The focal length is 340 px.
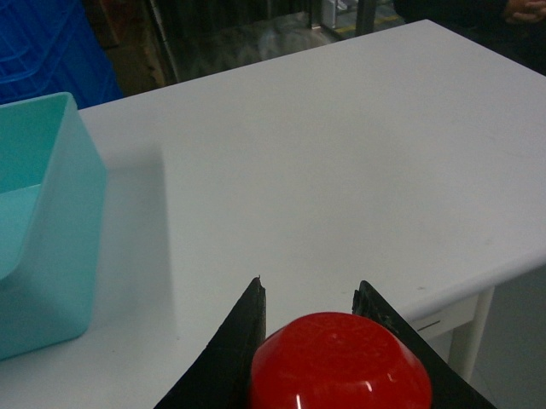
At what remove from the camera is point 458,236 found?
31.9 cm

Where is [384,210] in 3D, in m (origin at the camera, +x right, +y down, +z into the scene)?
(0.109, -0.002, 0.349)

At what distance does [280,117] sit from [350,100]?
10.6 centimetres

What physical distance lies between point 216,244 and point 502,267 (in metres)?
0.260

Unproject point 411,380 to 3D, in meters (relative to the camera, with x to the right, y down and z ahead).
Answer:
(0.025, 0.031, 0.063)

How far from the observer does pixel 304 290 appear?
29.7 centimetres

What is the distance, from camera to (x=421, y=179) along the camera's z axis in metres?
0.374

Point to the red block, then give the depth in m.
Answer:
[339, 362], 0.060 m

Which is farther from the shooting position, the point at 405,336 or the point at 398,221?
the point at 398,221

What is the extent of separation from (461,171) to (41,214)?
0.398 m

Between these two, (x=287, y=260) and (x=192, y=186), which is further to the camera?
(x=192, y=186)

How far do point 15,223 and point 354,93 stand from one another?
0.466m

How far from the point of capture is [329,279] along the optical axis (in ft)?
0.990

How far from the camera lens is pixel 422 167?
0.387 meters

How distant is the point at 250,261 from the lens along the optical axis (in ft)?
1.055

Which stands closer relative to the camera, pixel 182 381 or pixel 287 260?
pixel 182 381

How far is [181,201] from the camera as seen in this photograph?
1.260 feet

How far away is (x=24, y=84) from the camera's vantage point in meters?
0.534

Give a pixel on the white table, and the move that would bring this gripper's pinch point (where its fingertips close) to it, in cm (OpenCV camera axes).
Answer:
[342,152], offset (7.0, -9.6, 31.7)
